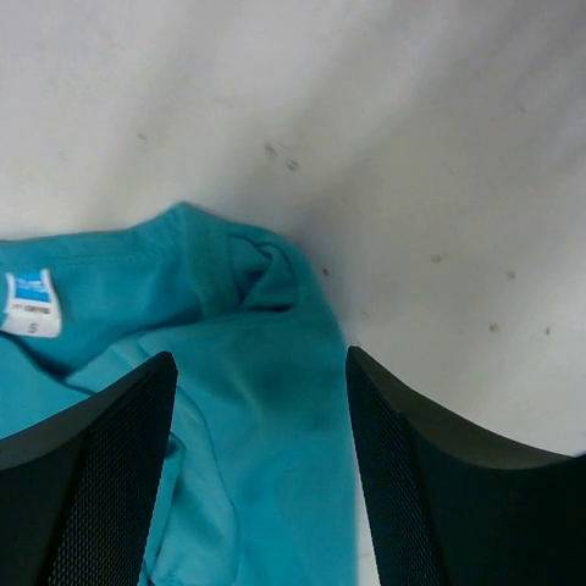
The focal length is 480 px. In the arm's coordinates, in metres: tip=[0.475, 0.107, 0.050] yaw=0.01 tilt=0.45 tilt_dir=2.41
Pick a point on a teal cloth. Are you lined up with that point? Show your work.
Teal cloth: at (255, 507)
Spot straight below the gripper: (275, 331)
Error right in the image ≈ -0.010 m
Error up in the image ≈ -0.098 m
Image right, in the arm's axes = (cos(yaw), sin(yaw)) = (cos(0.01), sin(0.01)) = (1.000, 0.010)
Image up, in the arm's axes = (-sin(yaw), cos(yaw)) = (-0.010, 1.000)
Move = error right * image right + error up * image up = -0.010 * (1.000, 0.010) + (-0.098) * (-0.010, 1.000) = (-0.009, -0.098) m
Goal = tip + move = (0.475, 0.107) + (-0.009, -0.098) = (0.466, 0.009) m
Length of the move = sqrt((-0.009)^2 + (-0.098)^2) = 0.098 m
Lined up (within 0.02 m)? 0.098 >= 0.02, so no
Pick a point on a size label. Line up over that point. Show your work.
Size label: at (33, 314)
Spot straight below the gripper: (275, 331)
Error right in the image ≈ -0.104 m
Error up in the image ≈ -0.013 m (measured parallel to the ground, though from here the point appears above the landing spot)
Image right, in the arm's axes = (cos(yaw), sin(yaw)) = (cos(0.01), sin(0.01)) = (1.000, 0.010)
Image up, in the arm's axes = (-sin(yaw), cos(yaw)) = (-0.010, 1.000)
Move = error right * image right + error up * image up = -0.104 * (1.000, 0.010) + (-0.013) * (-0.010, 1.000) = (-0.104, -0.014) m
Goal = tip + move = (0.475, 0.107) + (-0.104, -0.014) = (0.371, 0.093) m
Length of the move = sqrt((-0.104)^2 + (-0.014)^2) = 0.105 m
Already lined up (within 0.02 m)? 0.105 >= 0.02, so no
